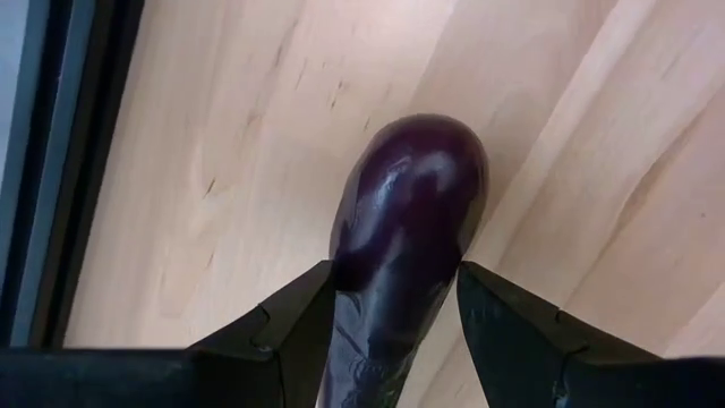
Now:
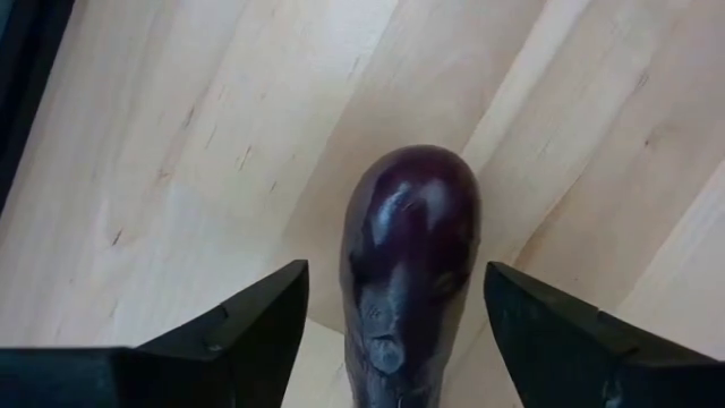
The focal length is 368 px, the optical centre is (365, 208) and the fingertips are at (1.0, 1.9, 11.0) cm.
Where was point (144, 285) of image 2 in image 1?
[239, 232]
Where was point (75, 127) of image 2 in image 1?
[167, 71]
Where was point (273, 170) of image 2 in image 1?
[366, 107]
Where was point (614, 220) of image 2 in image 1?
out of view
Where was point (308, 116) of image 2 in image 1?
[402, 46]
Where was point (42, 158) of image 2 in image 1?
[139, 104]
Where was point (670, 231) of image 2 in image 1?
out of view
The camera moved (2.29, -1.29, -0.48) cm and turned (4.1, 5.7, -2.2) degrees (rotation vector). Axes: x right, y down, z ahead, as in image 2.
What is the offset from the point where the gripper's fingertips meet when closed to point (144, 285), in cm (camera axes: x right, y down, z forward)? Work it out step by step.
Same point in image 1: (239, 232)
Lens distortion: small
Without the rotation = (239, 232) rotated by (-4.1, -5.7, 2.2) degrees = (194, 254)
Parallax in x = 194 - 144 = 50 px
Pixels from centre = 194 - 365 = -171 px
Depth = (focal length * move right - pixels from centre * move ahead) / parallax = (368 * 2.29 - (-171) * (-0.48)) / 50 = (842.72 - 82.08) / 50 = 760.64 / 50 = 15.2 cm
Right of the camera = (x - centre x) * depth / focal length = (144 - 365) * 15.2 / 368 = -9.1 cm
Down from the camera = (y - centre y) * depth / focal length = (285 - 208) * 15.2 / 368 = 3.2 cm
Offset = (right, down, depth) - fingertips = (-9.1, 3.2, 15.2) - (1.0, 1.9, 11.0) = (-10.1, 1.3, 4.2) cm
Would closing now pinch that exact spot? no
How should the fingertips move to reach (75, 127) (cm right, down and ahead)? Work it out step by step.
Same point in image 1: (167, 71)
Lens distortion: small
Without the rotation = (167, 71) rotated by (-4.1, -5.7, 2.2) degrees = (128, 85)
Parallax in x = 128 - 75 = 53 px
Pixels from centre = 128 - 365 = -237 px
Depth = (focal length * move right - pixels from centre * move ahead) / parallax = (368 * 2.29 - (-237) * (-0.48)) / 53 = (842.72 - 113.76) / 53 = 728.96 / 53 = 13.8 cm
Right of the camera: about -11.1 cm
Down from the camera: about -3.1 cm
Offset = (right, down, depth) - fingertips = (-11.1, -3.1, 13.8) - (1.0, 1.9, 11.0) = (-12.1, -5.0, 2.8) cm
Would closing now pinch that exact spot? no
